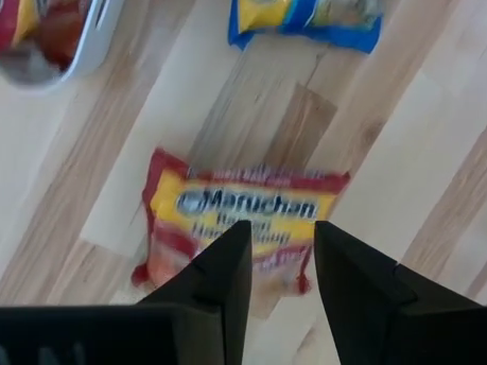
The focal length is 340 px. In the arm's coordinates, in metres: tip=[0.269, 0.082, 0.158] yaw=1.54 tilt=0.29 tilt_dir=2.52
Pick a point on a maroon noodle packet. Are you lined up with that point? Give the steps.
Maroon noodle packet: pixel (224, 204)
Spot straight below the gripper: (239, 187)
Offset right in the image ≈ -0.010 m
Offset up in the image ≈ -0.010 m
Image right, in the arm's axes = (cos(yaw), sin(yaw)) = (cos(1.54), sin(1.54)) = (0.031, 1.000)
Image up, in the arm's axes = (-sin(yaw), cos(yaw)) = (-1.000, 0.031)
Move = offset right · image right + offset up · image up = -0.010 · (0.031, 1.000) + (-0.010) · (-1.000, 0.031) = (0.010, -0.010) m
New position = tip + move = (0.269, 0.082) + (0.010, -0.010) = (0.279, 0.072) m
Length of the move = √(0.010² + (-0.010)²) = 0.014 m
Lined up (within 0.02 m)? 0.014 < 0.02, so yes
